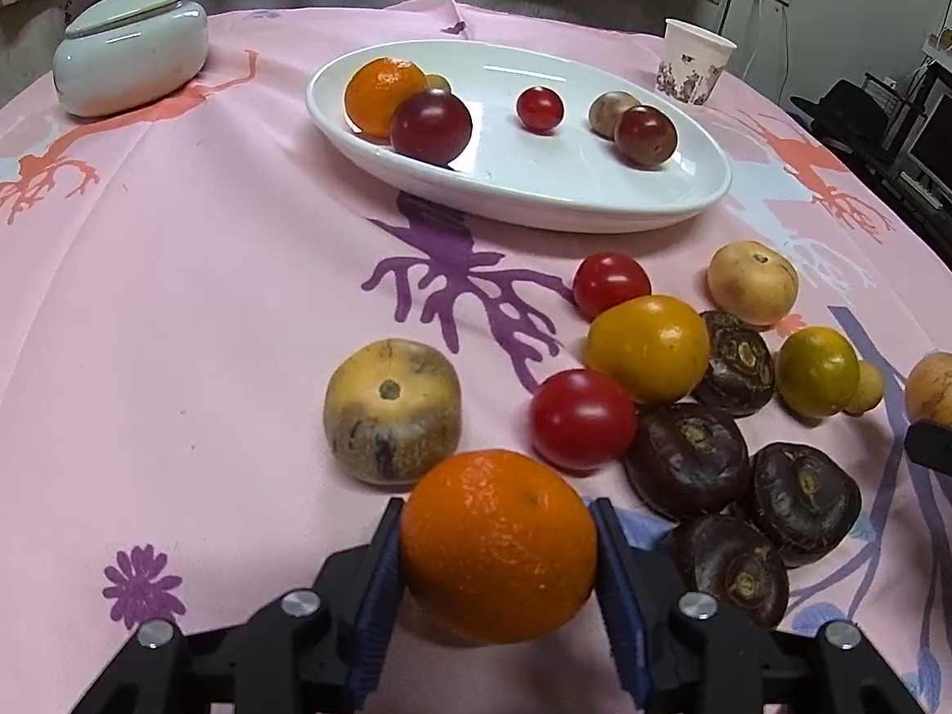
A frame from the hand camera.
To get to the pale lidded ceramic jar in this view, which way must the orange mandarin slide, left or right?
Answer: left
Taking the pale lidded ceramic jar as the reference, is the orange mandarin farther or closer from the camera's point of view?
Answer: closer
Is the orange mandarin skinnier than 1.9 centimetres?
Answer: no
Considering only the image's vertical axis, to reach the orange mandarin, which way does the pale lidded ceramic jar need to move?
Answer: down
